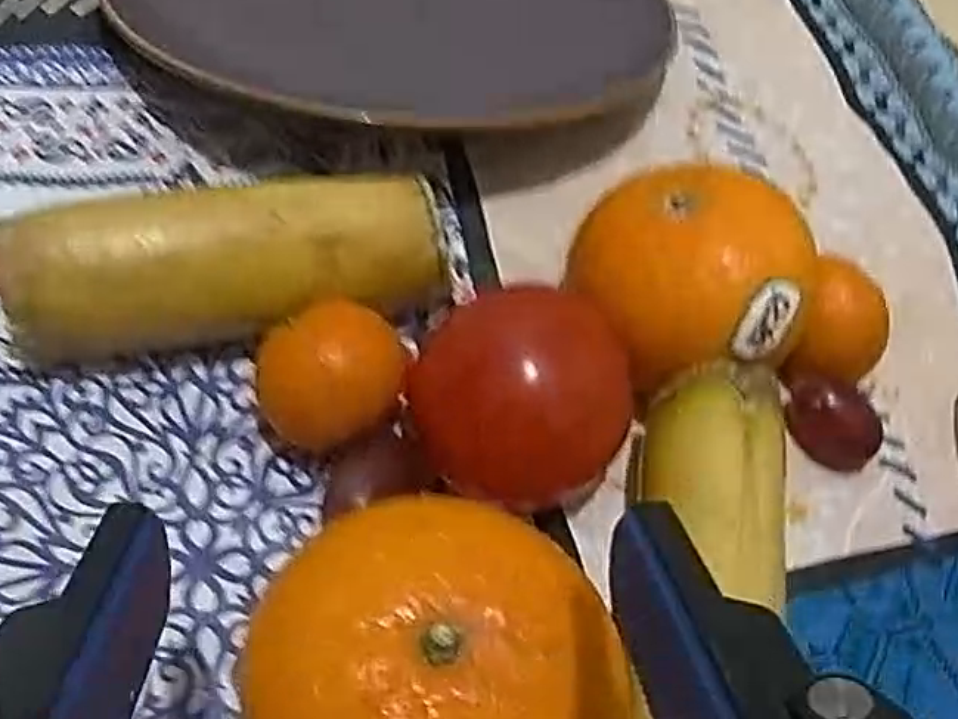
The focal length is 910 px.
With respect to the picture, does the large orange @ x=436, y=673 head down or up to reach the tomato @ x=518, y=386? Format: JSON
Answer:
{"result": "up"}
Quick one: the tomato @ x=518, y=386 wider than 0.033m? Format: JSON
Answer:
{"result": true}
